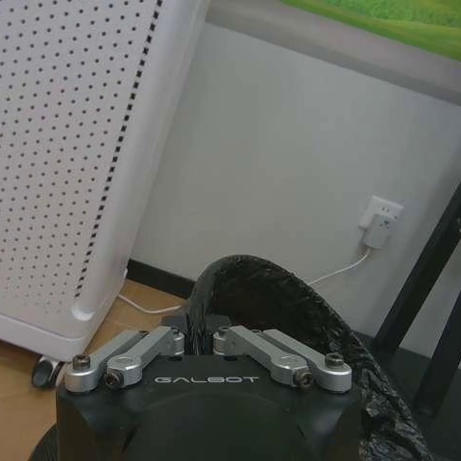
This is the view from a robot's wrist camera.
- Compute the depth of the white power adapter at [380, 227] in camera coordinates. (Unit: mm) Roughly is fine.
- 913 mm
